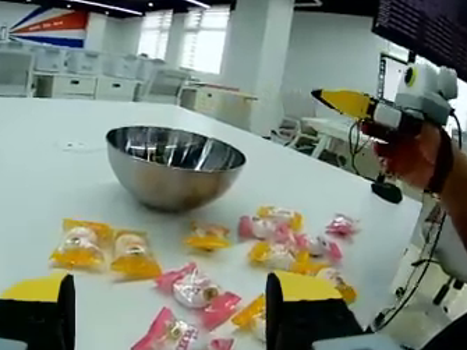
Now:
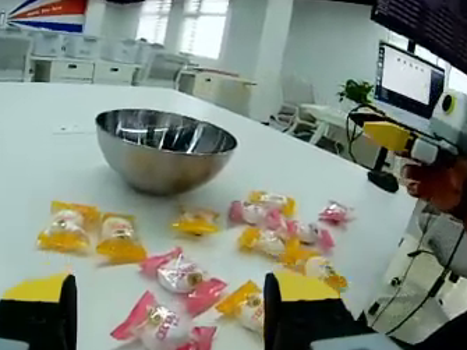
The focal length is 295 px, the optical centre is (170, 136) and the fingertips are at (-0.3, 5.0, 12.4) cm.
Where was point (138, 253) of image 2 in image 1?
[153, 269]
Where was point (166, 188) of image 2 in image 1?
[176, 205]
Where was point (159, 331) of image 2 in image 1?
[179, 345]
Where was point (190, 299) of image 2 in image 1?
[206, 313]
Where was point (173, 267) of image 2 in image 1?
[188, 282]
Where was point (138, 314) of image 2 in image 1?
[157, 329]
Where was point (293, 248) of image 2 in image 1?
[303, 261]
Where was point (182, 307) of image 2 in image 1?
[199, 322]
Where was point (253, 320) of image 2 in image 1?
[262, 328]
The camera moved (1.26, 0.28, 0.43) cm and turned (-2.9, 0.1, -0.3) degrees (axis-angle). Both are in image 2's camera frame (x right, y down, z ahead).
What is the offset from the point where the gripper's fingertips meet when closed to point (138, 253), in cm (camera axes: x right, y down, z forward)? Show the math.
In image 1: (153, 269)
Lens distortion: significant, but it mostly cancels in the depth
With the camera's turn undone = (153, 269) rotated by (2.9, -0.1, 0.3) degrees = (152, 251)
Shift in x = 152 - 138 = 14 px
Pixels from centre = 152 - 170 = -18 px
Depth = (focal length · move right - pixels from centre · move ahead) / shift = (295 · 1.26 - (-18) · 0.43) / 14 = (371.7 - (-7.74)) / 14 = 379.44 / 14 = 27.1 cm
Right of the camera ≈ -3.1 cm
Down from the camera ≈ 11.4 cm
From the fingertips = (right, down, depth) - fingertips = (-3.1, 11.4, 27.1) - (-0.3, 5.0, 12.4) = (-2.8, 6.4, 14.7) cm
Would closing now pinch that exact spot? no
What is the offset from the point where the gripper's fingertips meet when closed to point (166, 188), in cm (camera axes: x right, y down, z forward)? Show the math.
In image 1: (176, 205)
Lens distortion: small
With the camera's turn undone = (176, 205) rotated by (2.9, -0.1, 0.3) degrees = (175, 189)
Shift in x = 175 - 166 = 9 px, too small to triangulate
Depth by eye ≈ 36.2 cm
Right of the camera = (x - centre x) · depth / focal length = (166 - 170) · 36.2 / 295 = -0.5 cm
Down from the camera = (y - centre y) · depth / focal length = (188 - 136) · 36.2 / 295 = 6.4 cm
From the fingertips = (right, down, depth) - fingertips = (-0.5, 6.4, 36.2) - (-0.3, 5.0, 12.4) = (-0.2, 1.4, 23.8) cm
Would closing now pinch that exact spot? no
